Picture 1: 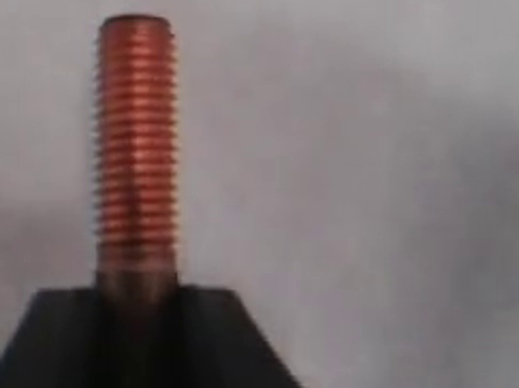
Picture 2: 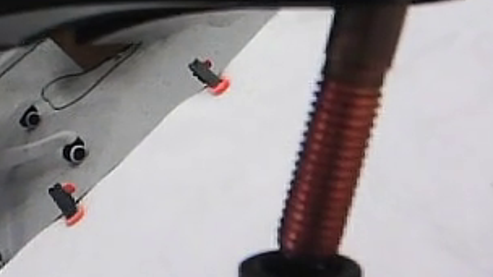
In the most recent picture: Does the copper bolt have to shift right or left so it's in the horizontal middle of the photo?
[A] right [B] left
B
